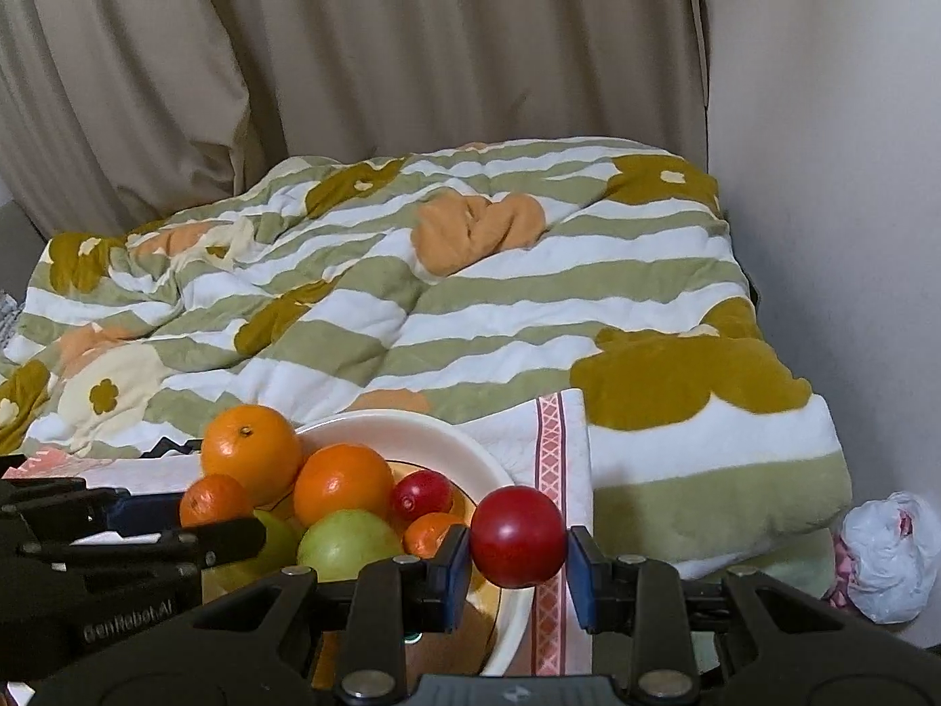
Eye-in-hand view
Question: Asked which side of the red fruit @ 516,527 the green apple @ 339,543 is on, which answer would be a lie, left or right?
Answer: Right

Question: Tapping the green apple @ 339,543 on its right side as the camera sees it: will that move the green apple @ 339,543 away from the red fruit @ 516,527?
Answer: Yes

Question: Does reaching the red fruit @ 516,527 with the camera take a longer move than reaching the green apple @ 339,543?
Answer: No

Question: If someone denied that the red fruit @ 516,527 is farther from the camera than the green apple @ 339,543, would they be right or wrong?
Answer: Right

